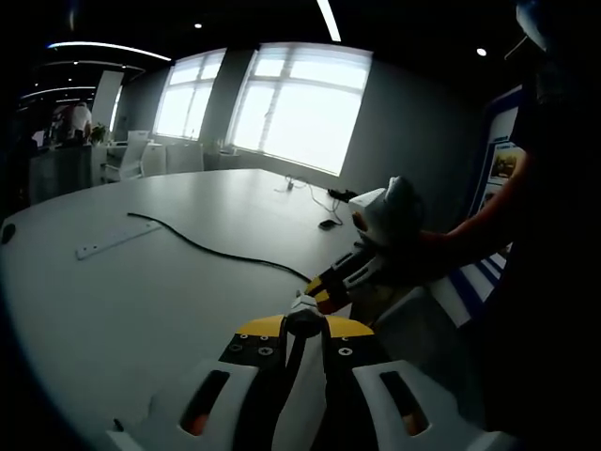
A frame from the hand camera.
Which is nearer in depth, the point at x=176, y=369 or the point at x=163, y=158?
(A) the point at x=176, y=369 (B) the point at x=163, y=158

(A)

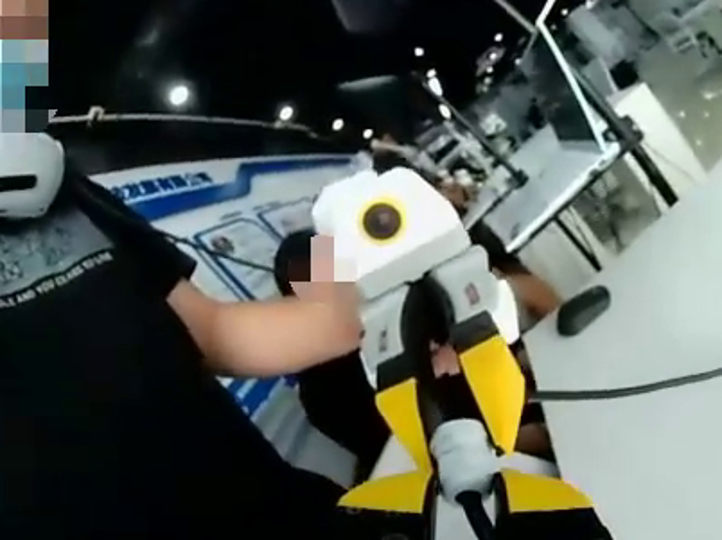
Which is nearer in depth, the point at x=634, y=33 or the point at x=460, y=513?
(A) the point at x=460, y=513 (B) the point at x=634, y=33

(A)

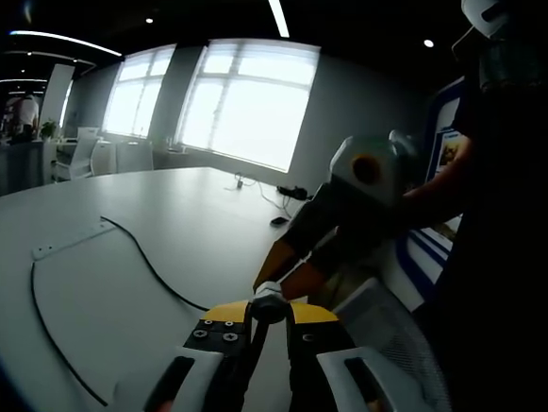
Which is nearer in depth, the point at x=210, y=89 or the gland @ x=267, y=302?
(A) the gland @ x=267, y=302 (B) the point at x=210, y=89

(A)

